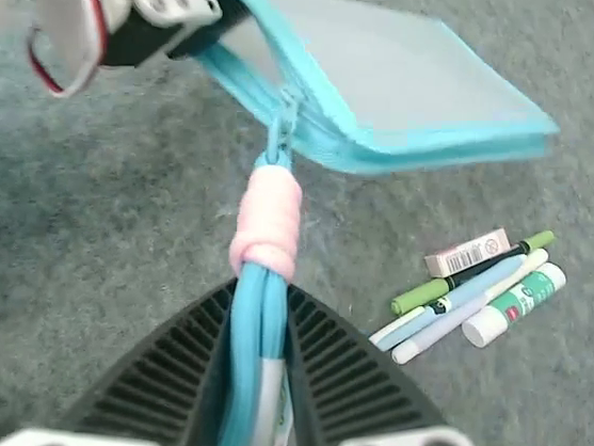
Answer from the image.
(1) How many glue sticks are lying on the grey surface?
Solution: There is one glue stick.
(2) Which is nearer to us in this shot, the point at x=233, y=381 or the point at x=499, y=399?
Solution: point at x=233, y=381
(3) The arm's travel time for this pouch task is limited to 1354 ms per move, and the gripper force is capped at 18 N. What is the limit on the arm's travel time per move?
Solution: The travel time is limited to 1354 ms per move.
(4) nearer the camera? the pink bead near x=266, y=221 or the point at x=481, y=216
Solution: pink bead near x=266, y=221
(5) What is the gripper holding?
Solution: A blue cord strap
(6) Would the point at x=355, y=289 be farther from the viewpoint than the point at x=3, y=209? Reply YES or NO.
Solution: YES
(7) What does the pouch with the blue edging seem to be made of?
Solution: It seems to be made of translucent plastic with a blue fabric trim.
